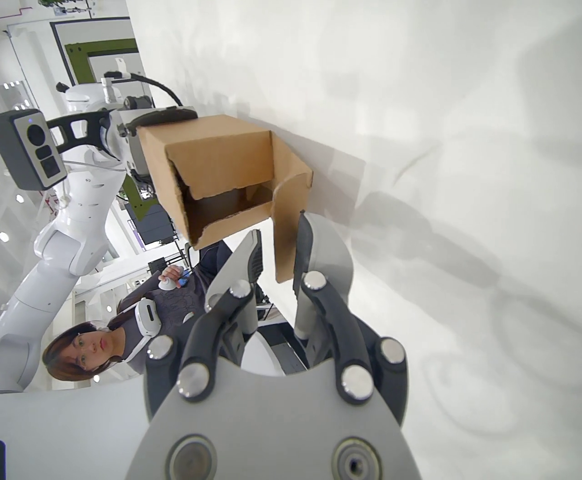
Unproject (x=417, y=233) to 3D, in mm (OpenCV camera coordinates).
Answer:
(70, 3, 109)

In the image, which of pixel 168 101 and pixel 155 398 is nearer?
pixel 155 398

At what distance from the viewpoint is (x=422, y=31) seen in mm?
73

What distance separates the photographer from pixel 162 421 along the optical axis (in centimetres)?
4.8

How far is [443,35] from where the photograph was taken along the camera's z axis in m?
0.07

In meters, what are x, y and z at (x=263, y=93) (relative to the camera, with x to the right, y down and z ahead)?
(-0.016, -0.107, 0.169)

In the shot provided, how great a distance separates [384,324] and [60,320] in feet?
21.61

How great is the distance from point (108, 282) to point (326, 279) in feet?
22.83

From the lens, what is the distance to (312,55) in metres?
0.12

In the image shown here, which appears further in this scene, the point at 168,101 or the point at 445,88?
the point at 168,101

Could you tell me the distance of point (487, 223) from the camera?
8.1 cm

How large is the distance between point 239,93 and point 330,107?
0.377 feet

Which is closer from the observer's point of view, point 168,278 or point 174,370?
point 174,370

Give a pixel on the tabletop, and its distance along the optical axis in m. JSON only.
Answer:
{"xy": [408, 136], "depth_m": 0.094}

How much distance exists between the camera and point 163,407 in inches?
1.99

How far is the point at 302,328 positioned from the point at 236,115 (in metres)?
0.21

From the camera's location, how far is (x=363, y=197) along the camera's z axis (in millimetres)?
130

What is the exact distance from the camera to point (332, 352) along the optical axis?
0.06 meters
